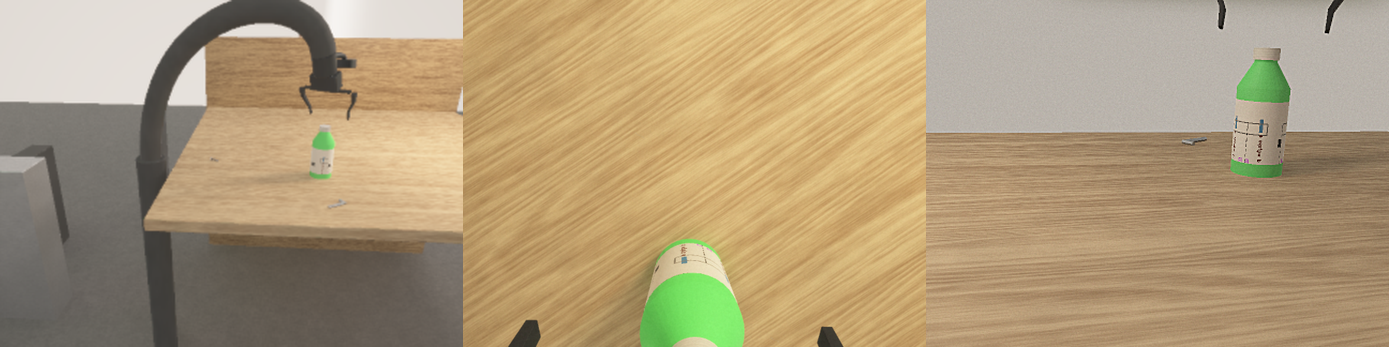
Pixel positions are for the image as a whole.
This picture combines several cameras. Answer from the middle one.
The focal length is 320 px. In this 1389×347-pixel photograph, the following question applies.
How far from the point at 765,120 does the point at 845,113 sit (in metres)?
0.07

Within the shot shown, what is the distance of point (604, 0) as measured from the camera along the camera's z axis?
27.4 centimetres

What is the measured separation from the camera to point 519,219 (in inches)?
10.98

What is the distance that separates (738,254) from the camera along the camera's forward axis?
287 millimetres

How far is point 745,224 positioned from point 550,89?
0.670 ft

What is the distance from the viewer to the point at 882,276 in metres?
0.29

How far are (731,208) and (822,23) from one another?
0.588 feet

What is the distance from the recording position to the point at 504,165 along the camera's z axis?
276mm

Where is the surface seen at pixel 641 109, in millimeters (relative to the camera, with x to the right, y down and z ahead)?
(-46, -55, 279)

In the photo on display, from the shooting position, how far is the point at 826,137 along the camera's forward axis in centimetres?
28.6

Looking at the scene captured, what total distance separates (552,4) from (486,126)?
11.8 cm

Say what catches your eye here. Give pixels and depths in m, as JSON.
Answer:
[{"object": "bottle", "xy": [691, 300], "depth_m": 0.175}]

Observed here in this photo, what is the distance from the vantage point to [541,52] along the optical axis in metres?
0.27

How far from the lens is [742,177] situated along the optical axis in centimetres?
28.4

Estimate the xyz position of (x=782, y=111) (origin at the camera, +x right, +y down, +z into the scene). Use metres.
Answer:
(0.078, -0.054, 0.283)
